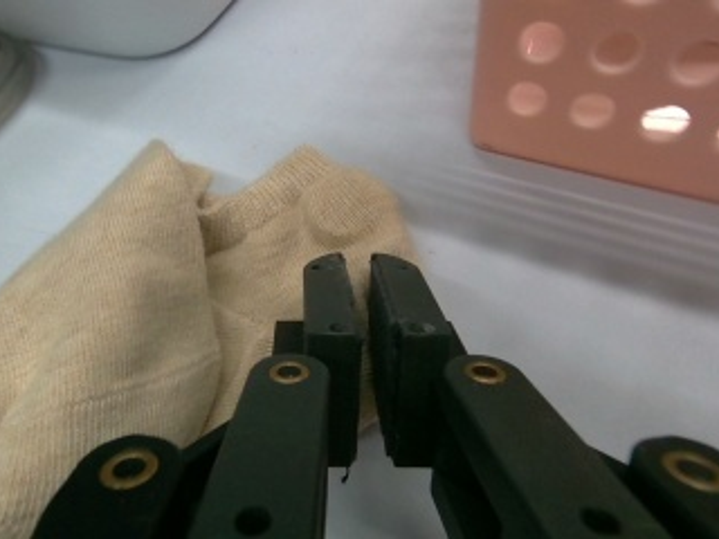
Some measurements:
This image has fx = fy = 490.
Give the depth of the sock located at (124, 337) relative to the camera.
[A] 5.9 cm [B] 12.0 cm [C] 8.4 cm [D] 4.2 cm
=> [C]
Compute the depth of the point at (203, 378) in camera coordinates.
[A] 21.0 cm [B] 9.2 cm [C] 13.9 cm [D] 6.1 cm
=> [B]
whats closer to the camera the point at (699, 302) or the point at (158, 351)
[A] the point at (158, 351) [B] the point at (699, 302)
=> [A]
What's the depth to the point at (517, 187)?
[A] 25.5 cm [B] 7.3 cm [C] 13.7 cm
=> [C]
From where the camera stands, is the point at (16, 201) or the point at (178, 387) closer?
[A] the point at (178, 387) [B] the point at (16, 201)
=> [A]
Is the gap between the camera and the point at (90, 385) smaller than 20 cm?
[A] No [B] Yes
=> [B]
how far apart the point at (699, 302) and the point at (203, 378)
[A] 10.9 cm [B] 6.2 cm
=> [A]
